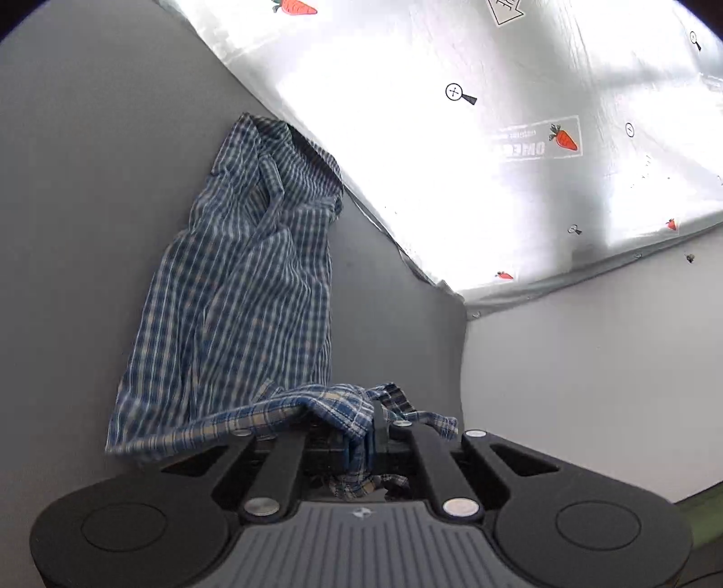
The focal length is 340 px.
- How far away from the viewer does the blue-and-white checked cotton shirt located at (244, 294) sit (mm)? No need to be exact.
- Around 268 mm.
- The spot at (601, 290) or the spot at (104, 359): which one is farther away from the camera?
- the spot at (601, 290)
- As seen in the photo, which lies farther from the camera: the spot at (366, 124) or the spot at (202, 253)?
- It's the spot at (366, 124).
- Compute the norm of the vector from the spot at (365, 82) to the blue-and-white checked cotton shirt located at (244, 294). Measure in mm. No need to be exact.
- roughly 397 mm
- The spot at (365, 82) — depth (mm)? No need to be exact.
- Somewhere near 416 mm.
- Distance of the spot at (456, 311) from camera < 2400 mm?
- Yes.
